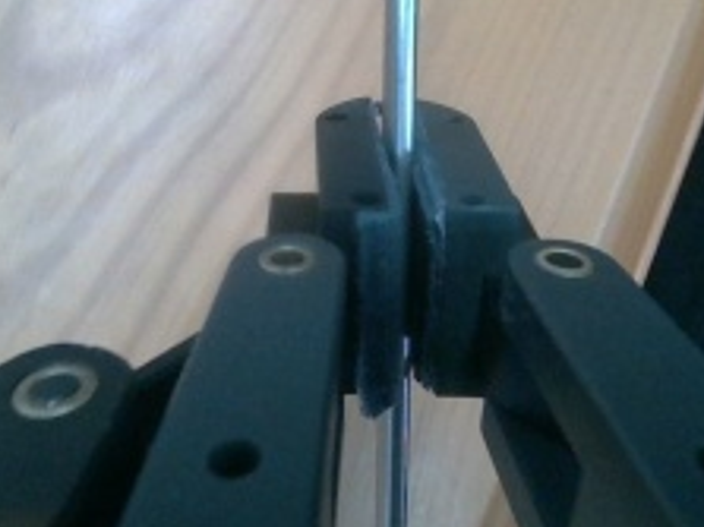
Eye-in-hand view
[request] The thin metal handle seen at x=399, y=4 is how far from the camera? Answer in a sentence.
[reply] The distance between the lens and the thin metal handle seen at x=399, y=4 is 0.094 meters.
[request] The spot at pixel x=582, y=358 — depth? Answer in a sentence.
[reply] The spot at pixel x=582, y=358 is at a depth of 0.065 meters.
[request] Between the spot at pixel x=484, y=468 and the spot at pixel x=405, y=130, which is further from where the shot was taken? Answer in a sentence.
[reply] In terms of distance to the camera, between the spot at pixel x=405, y=130 and the spot at pixel x=484, y=468 the larger belongs to the spot at pixel x=484, y=468.
[request] the spot at pixel x=370, y=282 further from lens than the spot at pixel x=194, y=61
True or false?
[reply] False
